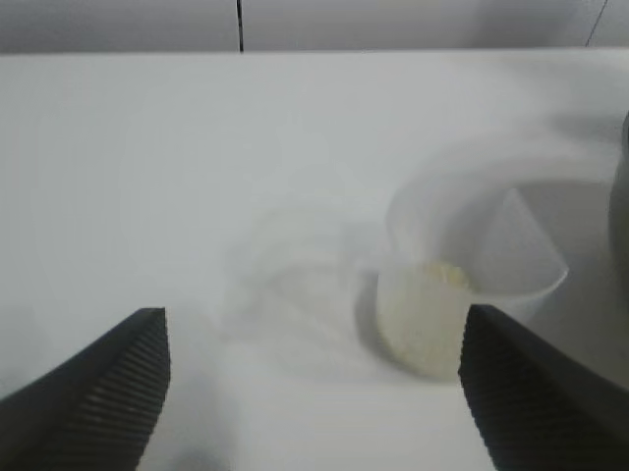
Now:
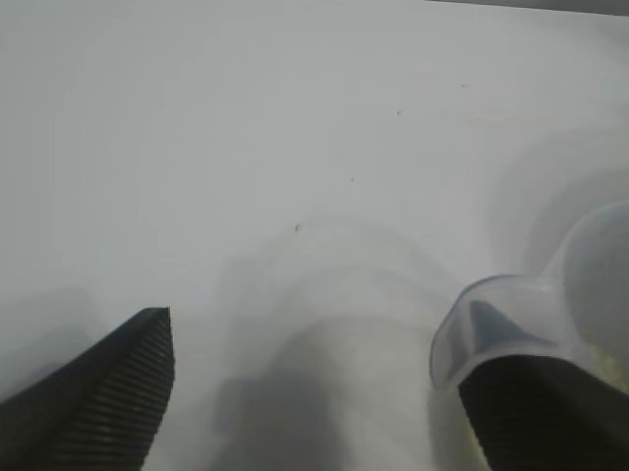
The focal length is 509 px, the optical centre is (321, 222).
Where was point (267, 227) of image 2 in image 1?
[253, 197]
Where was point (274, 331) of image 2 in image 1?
[260, 261]
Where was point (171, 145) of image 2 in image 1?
[181, 148]
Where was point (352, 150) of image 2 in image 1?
[313, 141]
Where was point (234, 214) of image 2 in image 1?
[229, 190]
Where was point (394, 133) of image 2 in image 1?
[344, 126]
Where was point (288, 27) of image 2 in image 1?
[263, 55]
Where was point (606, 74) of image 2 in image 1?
[515, 68]
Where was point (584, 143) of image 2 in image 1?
[490, 122]
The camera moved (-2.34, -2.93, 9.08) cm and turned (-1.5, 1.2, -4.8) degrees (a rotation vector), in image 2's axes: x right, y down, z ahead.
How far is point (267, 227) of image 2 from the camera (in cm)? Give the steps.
In image 1: (253, 197)
Lens distortion: small
With the camera's turn undone = (253, 197) rotated by (1.5, -1.2, 4.8) degrees = (245, 177)
Shift in y = 177 - 227 = -50 px
Pixels from centre = 177 - 222 = -45 px
Depth = (focal length * move down - pixels from centre * move ahead) / shift = (509 * (-2.93) - (-45) * 9.08) / (-50) = (-1491.37 - (-408.6)) / (-50) = -1082.77 / (-50) = 21.7 cm
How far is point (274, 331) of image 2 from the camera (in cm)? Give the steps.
In image 1: (260, 261)
Lens distortion: small
With the camera's turn undone = (260, 261) rotated by (1.5, -1.2, 4.8) degrees = (247, 242)
Shift in y = 242 - 331 = -89 px
Pixels from centre = 242 - 222 = 20 px
Depth = (focal length * move down - pixels from centre * move ahead) / shift = (509 * (-2.93) - 20 * 9.08) / (-89) = (-1491.37 - 181.6) / (-89) = -1672.97 / (-89) = 18.8 cm
